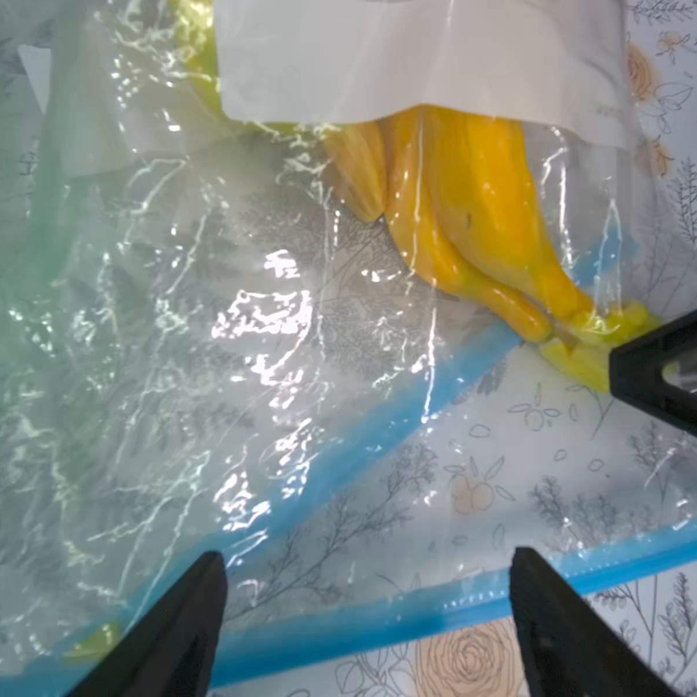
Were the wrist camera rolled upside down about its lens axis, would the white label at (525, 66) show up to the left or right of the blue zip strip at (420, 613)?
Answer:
left
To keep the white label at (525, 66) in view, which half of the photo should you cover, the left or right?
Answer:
left
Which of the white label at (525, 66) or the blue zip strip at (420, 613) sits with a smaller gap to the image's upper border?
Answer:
the white label
